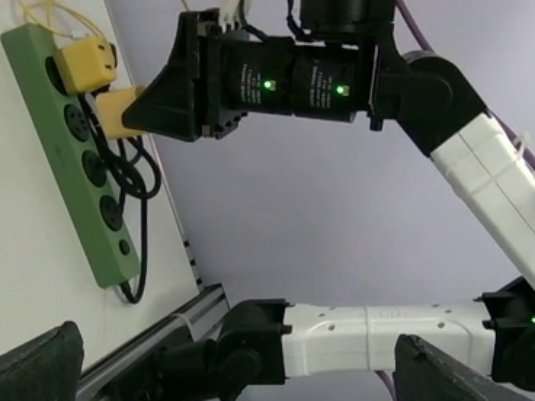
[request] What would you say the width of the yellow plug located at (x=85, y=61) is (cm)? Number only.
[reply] 5.3
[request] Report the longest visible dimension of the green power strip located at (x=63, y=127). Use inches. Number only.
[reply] 9.6
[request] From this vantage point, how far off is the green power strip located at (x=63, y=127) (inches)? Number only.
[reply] 20.2
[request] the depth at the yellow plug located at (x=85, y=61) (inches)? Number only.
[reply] 20.1
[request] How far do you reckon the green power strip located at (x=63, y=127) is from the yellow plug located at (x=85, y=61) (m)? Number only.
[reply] 0.062
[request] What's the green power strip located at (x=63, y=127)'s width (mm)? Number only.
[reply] 45
